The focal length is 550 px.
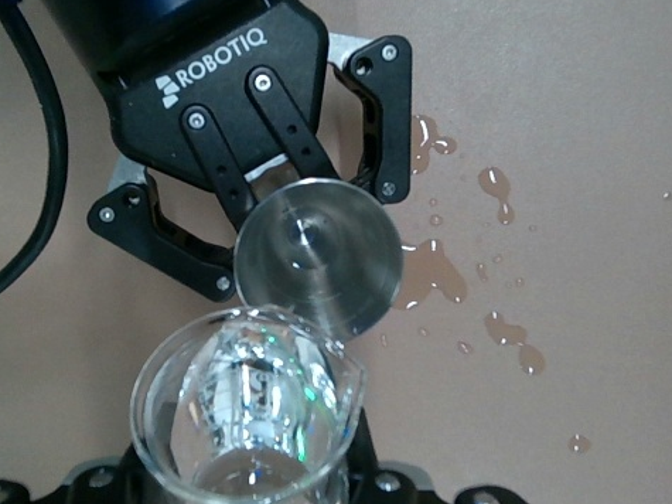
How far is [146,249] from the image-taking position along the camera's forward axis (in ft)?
0.558

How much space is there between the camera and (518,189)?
10.62 inches

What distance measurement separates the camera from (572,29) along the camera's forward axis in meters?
0.256

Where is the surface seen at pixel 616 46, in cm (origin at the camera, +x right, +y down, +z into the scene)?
(12.8, -9.5, 25.6)

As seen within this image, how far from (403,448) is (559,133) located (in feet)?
0.581

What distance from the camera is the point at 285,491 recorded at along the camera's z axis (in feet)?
0.396

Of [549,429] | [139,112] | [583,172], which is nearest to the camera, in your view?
[139,112]

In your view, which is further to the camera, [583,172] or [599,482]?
[599,482]

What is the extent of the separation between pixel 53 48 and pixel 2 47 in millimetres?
29

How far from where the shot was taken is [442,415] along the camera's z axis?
0.291m

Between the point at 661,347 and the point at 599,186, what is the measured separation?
0.086 meters

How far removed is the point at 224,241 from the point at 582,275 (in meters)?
0.179

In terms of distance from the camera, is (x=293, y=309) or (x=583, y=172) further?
(x=583, y=172)

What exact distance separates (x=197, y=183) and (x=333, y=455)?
3.42 inches

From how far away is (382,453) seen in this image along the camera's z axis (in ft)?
0.974

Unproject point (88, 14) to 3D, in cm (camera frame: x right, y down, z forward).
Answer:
(-6.5, -6.2, 13.6)

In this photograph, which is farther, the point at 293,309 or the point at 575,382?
the point at 575,382

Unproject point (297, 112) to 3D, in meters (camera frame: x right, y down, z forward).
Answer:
(-0.011, -0.041, 0.158)

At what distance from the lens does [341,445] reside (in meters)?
0.129

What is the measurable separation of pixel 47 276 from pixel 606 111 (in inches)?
11.68

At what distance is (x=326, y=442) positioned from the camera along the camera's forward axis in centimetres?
13.1

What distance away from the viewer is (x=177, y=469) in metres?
0.122

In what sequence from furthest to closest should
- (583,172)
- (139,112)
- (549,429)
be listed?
(549,429) > (583,172) > (139,112)
